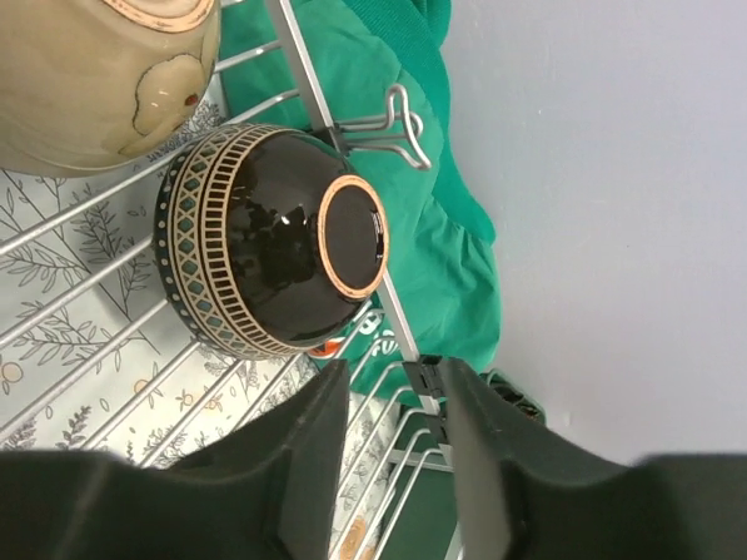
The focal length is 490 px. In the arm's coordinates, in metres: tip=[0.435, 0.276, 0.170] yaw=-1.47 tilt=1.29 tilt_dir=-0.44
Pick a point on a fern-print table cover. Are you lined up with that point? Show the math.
Fern-print table cover: pixel (43, 268)
Spot straight below the gripper: (108, 362)
Gap right in the image ≈ -0.030 m
Gap up in the image ≈ 0.039 m
Image right, in the arm's axes = (cos(yaw), sin(yaw)) = (cos(-1.47), sin(-1.47)) = (0.101, -0.995)
Image up, in the arm's axes = (-sin(yaw), cos(yaw)) = (0.995, 0.101)
Move = gap right × image right + gap up × image up = -0.030 × (0.101, -0.995) + 0.039 × (0.995, 0.101) = (0.036, 0.034) m
New position = tip + move = (0.435, 0.276) + (0.036, 0.034) = (0.471, 0.310) m
Length of the move = √(0.036² + 0.034²) = 0.050 m
Lined up (within 0.02 m)? 0.050 ≥ 0.02, so no
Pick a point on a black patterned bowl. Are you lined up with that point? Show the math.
Black patterned bowl: pixel (270, 241)
Spot straight below the gripper: (108, 362)
Gap right in the image ≈ 0.003 m
Gap up in the image ≈ 0.046 m
Image right, in the arm's axes = (cos(yaw), sin(yaw)) = (cos(-1.47), sin(-1.47)) = (0.101, -0.995)
Image up, in the arm's axes = (-sin(yaw), cos(yaw)) = (0.995, 0.101)
Move = gap right × image right + gap up × image up = 0.003 × (0.101, -0.995) + 0.046 × (0.995, 0.101) = (0.046, 0.002) m
New position = tip + move = (0.435, 0.276) + (0.046, 0.002) = (0.481, 0.278) m
Length of the move = √(0.046² + 0.002²) = 0.046 m
Lined up (within 0.02 m)? 0.046 ≥ 0.02, so no
